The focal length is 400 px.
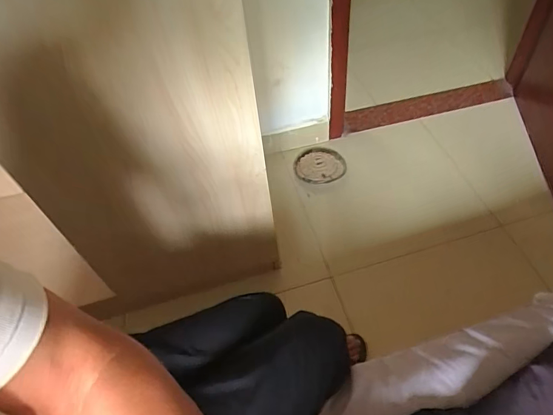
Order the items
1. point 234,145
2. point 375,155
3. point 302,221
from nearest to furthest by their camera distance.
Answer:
point 234,145, point 302,221, point 375,155

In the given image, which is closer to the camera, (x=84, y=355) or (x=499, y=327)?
(x=84, y=355)

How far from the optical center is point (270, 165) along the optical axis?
1.46m

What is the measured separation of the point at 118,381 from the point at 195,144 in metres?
0.54

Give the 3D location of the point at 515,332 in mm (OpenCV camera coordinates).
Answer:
(377, 197, 591)

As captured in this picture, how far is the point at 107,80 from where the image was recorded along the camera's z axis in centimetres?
64.0

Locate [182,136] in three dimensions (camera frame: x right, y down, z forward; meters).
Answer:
(-0.166, -0.128, 0.761)

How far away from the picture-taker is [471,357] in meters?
0.57

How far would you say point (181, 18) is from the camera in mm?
502

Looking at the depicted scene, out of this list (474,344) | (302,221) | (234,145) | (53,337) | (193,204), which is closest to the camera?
(53,337)

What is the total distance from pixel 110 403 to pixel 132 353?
0.04 metres

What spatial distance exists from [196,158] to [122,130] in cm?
13.4

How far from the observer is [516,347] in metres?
0.56

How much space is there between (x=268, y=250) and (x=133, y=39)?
25.34 inches

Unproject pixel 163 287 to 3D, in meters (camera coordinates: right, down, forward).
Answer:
(-0.286, 0.206, 1.077)

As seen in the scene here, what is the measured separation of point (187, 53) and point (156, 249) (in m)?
0.53

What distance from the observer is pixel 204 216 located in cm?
94.4

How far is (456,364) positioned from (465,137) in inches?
46.04

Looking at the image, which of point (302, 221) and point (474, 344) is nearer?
point (474, 344)

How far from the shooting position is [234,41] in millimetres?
559

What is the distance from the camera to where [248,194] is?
0.90 m

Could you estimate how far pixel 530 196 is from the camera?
48.80 inches
